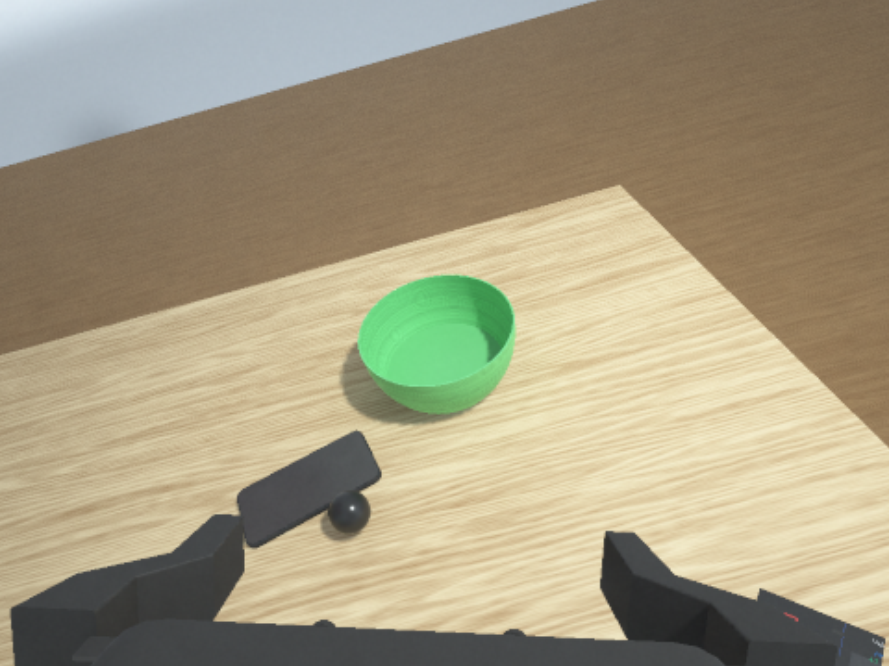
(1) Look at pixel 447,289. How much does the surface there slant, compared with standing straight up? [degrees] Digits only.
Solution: 6
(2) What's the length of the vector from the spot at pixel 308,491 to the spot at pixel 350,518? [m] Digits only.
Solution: 0.078
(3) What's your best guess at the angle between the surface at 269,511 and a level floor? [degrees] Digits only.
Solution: 0
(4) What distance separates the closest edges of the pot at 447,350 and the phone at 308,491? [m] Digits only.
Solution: 0.050
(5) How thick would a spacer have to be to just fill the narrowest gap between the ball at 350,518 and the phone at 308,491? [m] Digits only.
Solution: 0.010
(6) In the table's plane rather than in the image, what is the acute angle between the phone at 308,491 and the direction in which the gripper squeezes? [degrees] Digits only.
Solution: 28
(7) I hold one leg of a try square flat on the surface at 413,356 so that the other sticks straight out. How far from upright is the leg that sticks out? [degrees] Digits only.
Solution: 0
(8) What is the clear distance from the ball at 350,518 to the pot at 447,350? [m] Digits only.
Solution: 0.102
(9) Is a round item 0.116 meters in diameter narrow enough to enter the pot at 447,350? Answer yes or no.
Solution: yes
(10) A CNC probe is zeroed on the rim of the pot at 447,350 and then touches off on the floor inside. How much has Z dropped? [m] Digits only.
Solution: 0.066
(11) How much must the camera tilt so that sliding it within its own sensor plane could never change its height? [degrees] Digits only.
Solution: 46
